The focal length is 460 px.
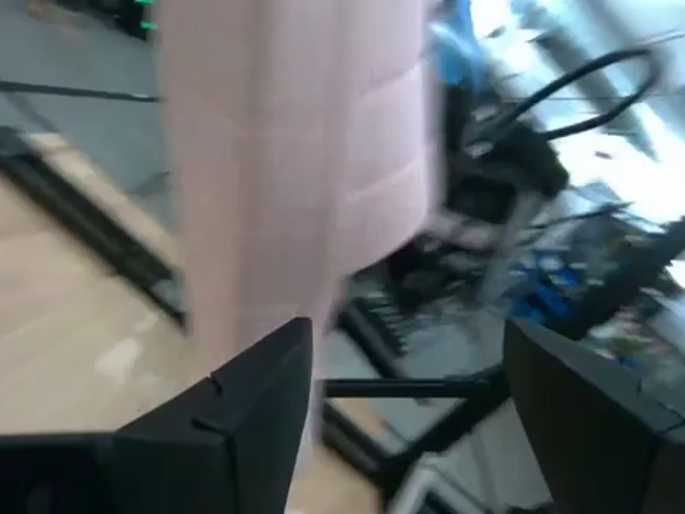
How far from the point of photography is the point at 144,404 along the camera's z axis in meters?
0.513

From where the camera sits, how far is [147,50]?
4686 millimetres

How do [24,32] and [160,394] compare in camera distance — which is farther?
[24,32]

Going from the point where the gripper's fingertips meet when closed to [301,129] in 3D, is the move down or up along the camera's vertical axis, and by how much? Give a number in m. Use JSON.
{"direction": "up", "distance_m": 0.050}

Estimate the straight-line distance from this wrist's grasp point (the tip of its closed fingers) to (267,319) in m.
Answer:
0.046

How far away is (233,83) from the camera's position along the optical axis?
115 mm

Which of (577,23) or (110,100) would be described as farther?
(577,23)

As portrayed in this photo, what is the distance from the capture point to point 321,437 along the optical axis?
2.187 ft

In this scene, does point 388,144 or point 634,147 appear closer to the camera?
point 388,144

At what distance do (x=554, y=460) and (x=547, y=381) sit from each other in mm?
14

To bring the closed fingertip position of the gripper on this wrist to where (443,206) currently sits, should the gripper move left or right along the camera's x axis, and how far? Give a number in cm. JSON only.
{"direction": "right", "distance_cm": 2.9}

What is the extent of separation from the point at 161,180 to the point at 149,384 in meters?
2.656

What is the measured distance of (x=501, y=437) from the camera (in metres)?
3.603

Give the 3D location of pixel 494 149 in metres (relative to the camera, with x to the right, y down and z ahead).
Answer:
(0.092, -0.065, 0.273)

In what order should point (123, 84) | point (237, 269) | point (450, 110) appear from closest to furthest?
1. point (237, 269)
2. point (450, 110)
3. point (123, 84)

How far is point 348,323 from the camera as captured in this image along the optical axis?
944 mm

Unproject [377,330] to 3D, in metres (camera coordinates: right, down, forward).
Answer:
(0.075, 0.155, 0.970)

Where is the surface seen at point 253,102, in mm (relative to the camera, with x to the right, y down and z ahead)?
(-21, -37, 112)

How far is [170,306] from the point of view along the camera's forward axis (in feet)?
2.129

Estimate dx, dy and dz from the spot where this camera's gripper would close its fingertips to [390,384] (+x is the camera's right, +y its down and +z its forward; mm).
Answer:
(51, 159, 536)

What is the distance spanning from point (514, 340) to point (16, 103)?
3.021 metres

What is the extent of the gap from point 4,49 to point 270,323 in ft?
11.356

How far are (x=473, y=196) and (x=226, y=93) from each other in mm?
125

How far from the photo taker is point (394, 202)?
0.424 ft

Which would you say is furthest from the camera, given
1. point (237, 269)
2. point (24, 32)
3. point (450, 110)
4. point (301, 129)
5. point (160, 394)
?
point (24, 32)

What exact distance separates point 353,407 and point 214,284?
66.3cm

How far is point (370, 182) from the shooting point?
0.122m
